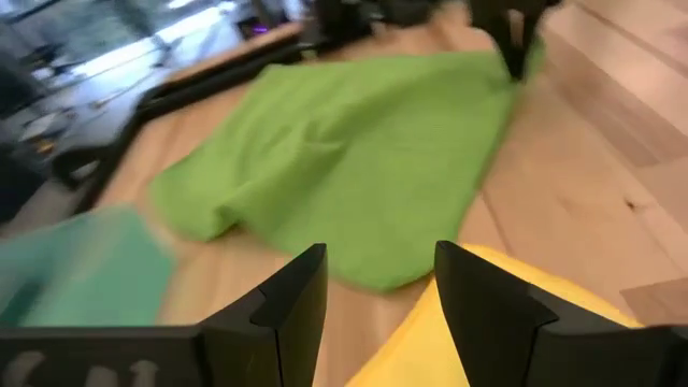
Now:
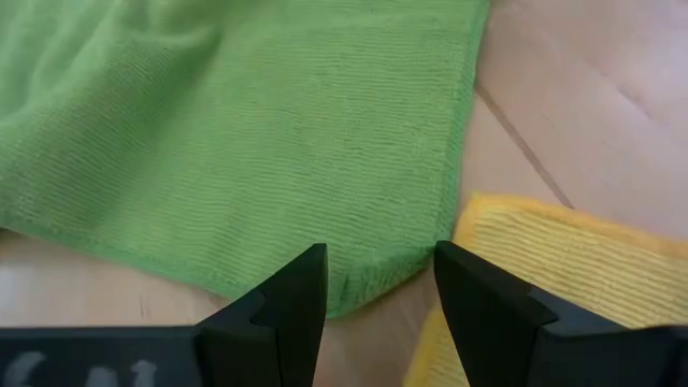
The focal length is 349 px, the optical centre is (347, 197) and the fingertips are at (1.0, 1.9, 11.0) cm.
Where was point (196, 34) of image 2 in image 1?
[336, 144]
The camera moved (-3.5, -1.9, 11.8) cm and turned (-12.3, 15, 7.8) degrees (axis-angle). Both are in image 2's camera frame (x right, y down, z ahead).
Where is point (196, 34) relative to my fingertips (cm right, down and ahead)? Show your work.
Same point in image 1: (336, 144)
Lens distortion: small, but there's too little parallax to triangulate reliably
Depth by eye: about 17.6 cm
Right of the camera = (x - centre x) * depth / focal length = (196 - 347) * 17.6 / 349 = -7.6 cm
Down from the camera = (y - centre y) * depth / focal length = (34 - 197) * 17.6 / 349 = -8.2 cm
From the fingertips = (right, down, depth) - fingertips = (-7.6, -8.2, 17.6) - (1.0, 1.9, 11.0) = (-8.6, -10.1, 6.6) cm
Between the fingers? no
